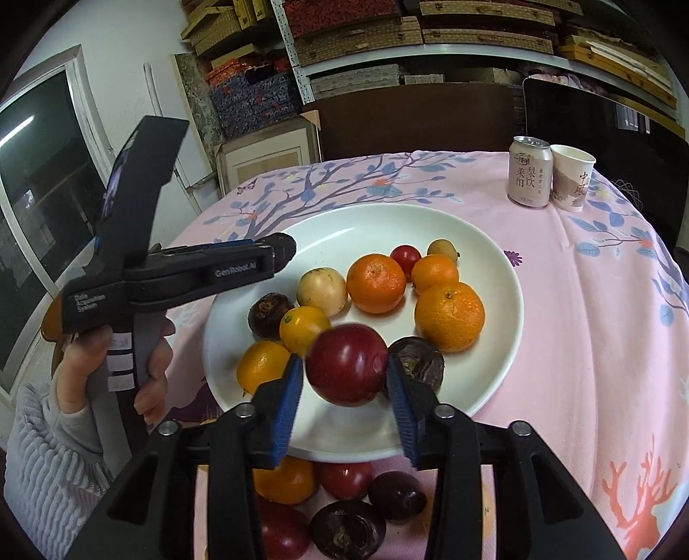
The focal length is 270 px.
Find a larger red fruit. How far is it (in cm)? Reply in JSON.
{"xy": [348, 356], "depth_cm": 10.9}
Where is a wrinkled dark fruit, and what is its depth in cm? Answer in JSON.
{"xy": [395, 493], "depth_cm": 10.3}
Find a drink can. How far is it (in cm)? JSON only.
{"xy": [529, 182], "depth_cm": 26.0}
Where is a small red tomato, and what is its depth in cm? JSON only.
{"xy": [348, 481], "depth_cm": 11.4}
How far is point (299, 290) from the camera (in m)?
0.20
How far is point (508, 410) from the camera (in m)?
0.14
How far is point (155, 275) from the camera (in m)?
0.09
